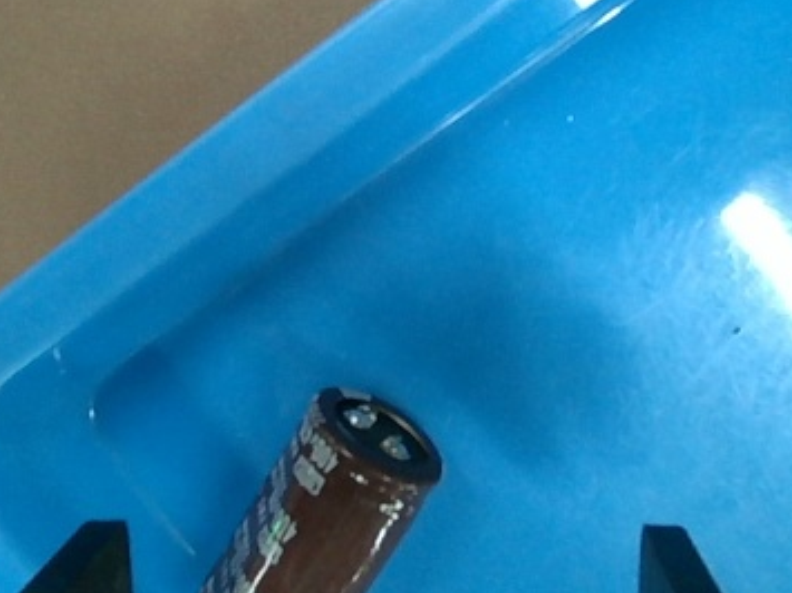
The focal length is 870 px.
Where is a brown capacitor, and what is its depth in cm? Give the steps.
Pixel: (306, 549)
Edges: (244, 518), (365, 590)
Span in the image = sqrt((365 - 244)^2 + (590 - 518)^2) = 141 px
Physical span ≈ 2.7 cm
Distance from the camera = focal length * physical span / span in the image = 870 * 2.7 / 141 = 16.7 cm
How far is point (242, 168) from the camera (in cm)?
14.8
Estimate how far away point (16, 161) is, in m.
0.184
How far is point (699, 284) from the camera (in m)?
0.176
